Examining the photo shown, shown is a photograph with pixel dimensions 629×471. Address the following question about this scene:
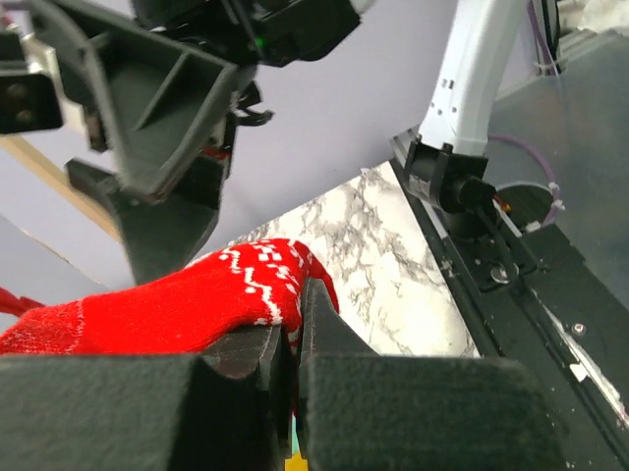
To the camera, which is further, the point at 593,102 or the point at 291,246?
the point at 593,102

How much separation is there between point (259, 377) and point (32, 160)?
468 millimetres

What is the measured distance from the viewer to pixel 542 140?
565mm

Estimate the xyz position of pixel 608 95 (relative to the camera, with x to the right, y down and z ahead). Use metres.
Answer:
(0.427, -0.212, 0.558)

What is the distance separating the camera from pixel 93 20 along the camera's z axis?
0.18 metres

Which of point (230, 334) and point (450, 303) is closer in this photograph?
point (230, 334)

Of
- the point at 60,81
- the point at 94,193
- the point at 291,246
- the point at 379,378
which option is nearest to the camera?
the point at 379,378

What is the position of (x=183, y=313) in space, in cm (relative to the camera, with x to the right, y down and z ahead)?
(-3.5, 1.9, 9.9)

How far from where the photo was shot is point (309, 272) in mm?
148

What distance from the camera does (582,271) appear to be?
412 mm

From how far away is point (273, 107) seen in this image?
69.3 cm

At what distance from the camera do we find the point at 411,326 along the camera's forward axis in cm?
47.5

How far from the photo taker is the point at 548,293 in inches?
16.31

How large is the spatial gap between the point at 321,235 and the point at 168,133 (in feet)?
1.71

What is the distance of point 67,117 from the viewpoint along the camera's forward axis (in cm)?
24.8

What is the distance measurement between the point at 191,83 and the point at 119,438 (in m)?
0.19
